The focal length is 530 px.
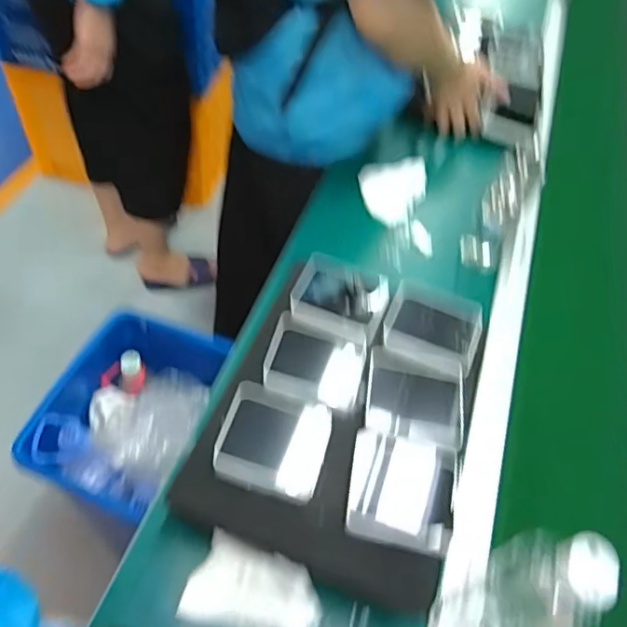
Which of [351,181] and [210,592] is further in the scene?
[351,181]

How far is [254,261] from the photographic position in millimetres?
1055

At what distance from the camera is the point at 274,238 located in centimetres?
102.0

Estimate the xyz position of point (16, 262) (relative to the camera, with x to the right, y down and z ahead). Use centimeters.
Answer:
(-102.3, -17.5, 176.0)

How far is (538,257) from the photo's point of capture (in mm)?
1208

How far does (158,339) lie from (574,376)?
35.79 inches

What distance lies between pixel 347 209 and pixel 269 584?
602 mm

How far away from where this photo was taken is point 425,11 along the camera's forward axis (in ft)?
2.444

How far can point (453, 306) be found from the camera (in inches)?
26.33

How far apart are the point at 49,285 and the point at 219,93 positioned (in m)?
0.836

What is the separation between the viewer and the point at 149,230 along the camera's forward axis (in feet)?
6.005

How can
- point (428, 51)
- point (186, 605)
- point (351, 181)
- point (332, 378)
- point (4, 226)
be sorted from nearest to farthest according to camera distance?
point (186, 605)
point (332, 378)
point (428, 51)
point (351, 181)
point (4, 226)

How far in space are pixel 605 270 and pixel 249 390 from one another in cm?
92.1

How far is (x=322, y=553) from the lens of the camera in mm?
489

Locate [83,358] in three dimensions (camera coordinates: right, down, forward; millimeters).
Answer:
(-398, 77, 882)

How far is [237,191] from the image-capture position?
105.5 cm

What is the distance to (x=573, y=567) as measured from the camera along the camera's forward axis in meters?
0.338

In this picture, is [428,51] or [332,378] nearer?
[332,378]

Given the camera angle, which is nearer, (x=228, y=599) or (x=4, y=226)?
(x=228, y=599)

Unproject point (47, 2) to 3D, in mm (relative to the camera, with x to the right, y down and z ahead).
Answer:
(-535, -619, 1071)

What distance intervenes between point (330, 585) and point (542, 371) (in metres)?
0.921

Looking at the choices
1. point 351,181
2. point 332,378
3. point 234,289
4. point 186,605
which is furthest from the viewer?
point 234,289

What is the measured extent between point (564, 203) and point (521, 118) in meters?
0.243
